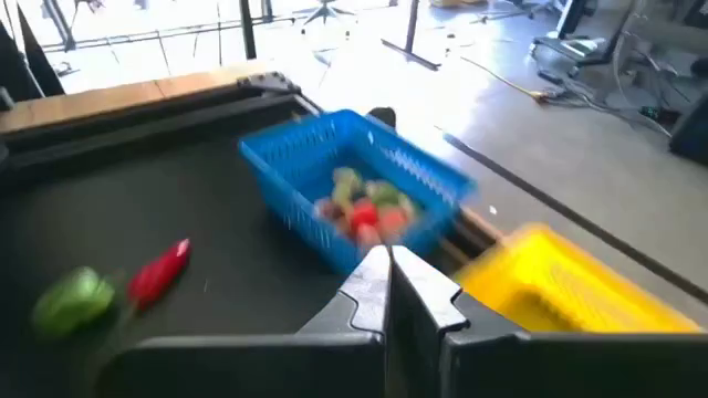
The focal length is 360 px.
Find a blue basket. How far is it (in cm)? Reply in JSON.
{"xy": [354, 199], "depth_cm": 29.7}
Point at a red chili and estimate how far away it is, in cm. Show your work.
Location: (162, 271)
Opposite edges: (133, 301), (191, 243)
Span in the image = √((191 - 133)² + (301 - 243)²) = 82 px
Real span ≈ 5.4 cm
Depth = focal length × real span / span in the image = 360 × 5.4 / 82 = 23.7 cm
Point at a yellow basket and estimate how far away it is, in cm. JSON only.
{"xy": [563, 281], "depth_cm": 21.3}
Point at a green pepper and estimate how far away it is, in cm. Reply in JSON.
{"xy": [72, 299], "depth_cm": 21.3}
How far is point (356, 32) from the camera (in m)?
3.51
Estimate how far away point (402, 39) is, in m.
3.38
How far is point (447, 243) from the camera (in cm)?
28.2
